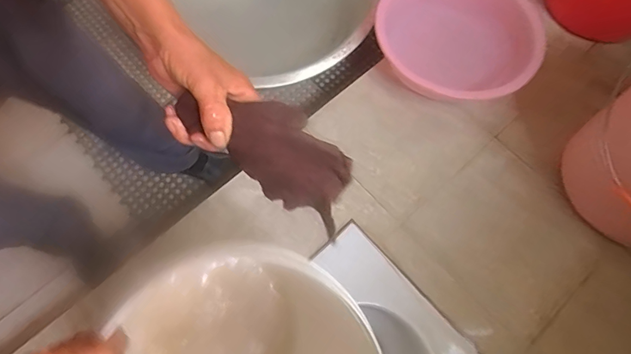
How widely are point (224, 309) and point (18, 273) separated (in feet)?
1.90

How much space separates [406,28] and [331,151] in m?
0.69

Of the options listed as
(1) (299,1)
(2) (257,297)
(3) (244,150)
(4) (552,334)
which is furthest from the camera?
(1) (299,1)

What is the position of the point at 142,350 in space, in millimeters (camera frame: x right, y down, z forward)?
(-281, 282, 678)

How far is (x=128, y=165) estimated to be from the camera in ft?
3.29

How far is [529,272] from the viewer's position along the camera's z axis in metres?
0.85

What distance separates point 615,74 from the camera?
3.149 ft

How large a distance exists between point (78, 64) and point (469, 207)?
0.74 m

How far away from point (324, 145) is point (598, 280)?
754 mm

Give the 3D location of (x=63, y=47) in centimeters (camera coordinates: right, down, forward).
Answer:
(-30.4, -15.6, 47.4)

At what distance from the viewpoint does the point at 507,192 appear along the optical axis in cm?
89.8

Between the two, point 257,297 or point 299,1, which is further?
point 299,1

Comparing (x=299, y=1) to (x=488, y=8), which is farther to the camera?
(x=299, y=1)

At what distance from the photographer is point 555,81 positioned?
3.193 feet

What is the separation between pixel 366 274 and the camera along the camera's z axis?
0.83m

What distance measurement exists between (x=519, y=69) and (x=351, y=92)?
12.78 inches

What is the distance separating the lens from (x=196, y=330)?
0.72m

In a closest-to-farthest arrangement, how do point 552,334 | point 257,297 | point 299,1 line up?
point 257,297, point 552,334, point 299,1

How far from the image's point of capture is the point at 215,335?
72.2cm

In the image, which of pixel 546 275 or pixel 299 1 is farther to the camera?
pixel 299 1

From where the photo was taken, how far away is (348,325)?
2.447ft

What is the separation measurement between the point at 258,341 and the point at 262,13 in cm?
91.9

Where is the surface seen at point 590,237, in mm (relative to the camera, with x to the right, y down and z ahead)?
(518, 114, 881)
